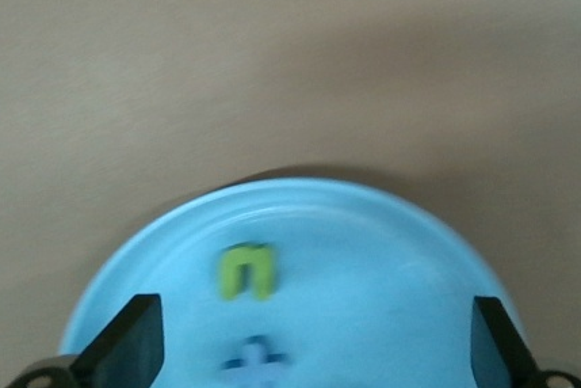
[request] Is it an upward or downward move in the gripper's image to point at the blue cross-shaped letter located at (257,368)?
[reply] Down.
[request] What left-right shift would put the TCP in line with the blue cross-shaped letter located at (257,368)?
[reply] 3.2 cm left.
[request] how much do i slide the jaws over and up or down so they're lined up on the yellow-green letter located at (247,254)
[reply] 3.5 cm left and 0.1 cm up.
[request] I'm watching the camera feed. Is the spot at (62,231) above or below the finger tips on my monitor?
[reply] Above.
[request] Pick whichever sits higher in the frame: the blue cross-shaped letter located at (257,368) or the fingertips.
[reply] The fingertips.
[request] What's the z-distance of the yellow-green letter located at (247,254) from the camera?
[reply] 22.9 cm.
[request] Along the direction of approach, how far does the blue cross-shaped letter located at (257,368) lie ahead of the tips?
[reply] 7.0 cm.
